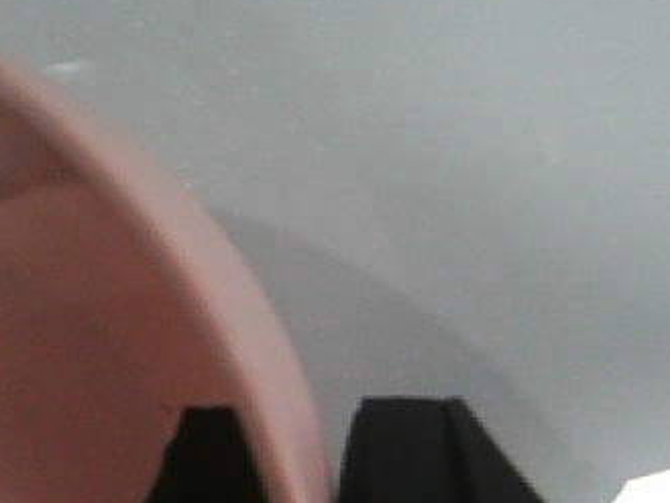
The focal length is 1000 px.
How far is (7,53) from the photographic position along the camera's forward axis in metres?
0.16

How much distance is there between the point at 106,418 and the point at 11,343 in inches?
0.72

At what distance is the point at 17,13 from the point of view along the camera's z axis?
160 millimetres

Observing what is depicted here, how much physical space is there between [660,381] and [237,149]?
0.07m

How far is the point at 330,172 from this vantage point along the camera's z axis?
157 millimetres

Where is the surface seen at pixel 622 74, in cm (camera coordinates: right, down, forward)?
(4.3, -2.6, 15.0)

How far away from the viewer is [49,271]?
0.15 metres

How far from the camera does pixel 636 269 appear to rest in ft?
0.50

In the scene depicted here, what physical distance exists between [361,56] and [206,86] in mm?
25

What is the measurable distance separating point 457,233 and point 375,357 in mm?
23

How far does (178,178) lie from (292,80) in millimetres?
24

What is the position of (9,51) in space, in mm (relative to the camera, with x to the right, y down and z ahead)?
(-53, -32, 159)

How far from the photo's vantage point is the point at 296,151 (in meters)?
0.16

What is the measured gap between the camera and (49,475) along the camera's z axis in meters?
0.15

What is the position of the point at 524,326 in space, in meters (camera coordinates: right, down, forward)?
(0.029, 0.011, 0.155)

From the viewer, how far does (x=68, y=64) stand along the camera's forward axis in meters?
0.16

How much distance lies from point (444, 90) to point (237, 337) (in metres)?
0.05

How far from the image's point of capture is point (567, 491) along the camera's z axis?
0.16 m
